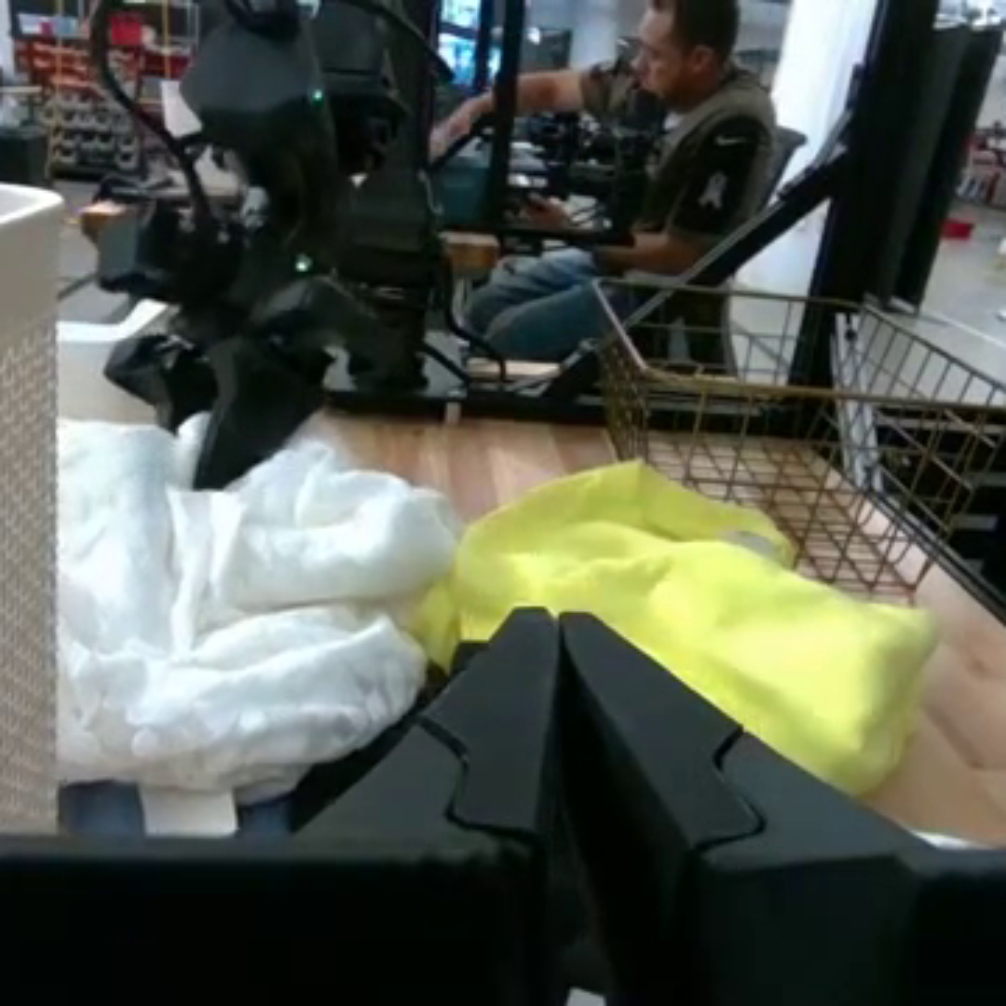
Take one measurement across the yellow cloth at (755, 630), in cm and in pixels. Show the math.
Actual size ~ 20.2 cm
Endpoints: (463, 540), (917, 681)
Apparent size = sqrt((917 - 463)**2 + (681 - 540)**2) = 475 px
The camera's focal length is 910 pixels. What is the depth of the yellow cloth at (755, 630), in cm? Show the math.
Distance from the camera = focal length * actual size / apparent size = 910 * 20.2 / 475 = 38.7 cm
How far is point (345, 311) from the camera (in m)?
0.415
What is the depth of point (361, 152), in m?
0.511
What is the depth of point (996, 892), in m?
0.035
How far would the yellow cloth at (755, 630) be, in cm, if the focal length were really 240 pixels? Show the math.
Distance from the camera = focal length * actual size / apparent size = 240 * 20.2 / 475 = 10.2 cm
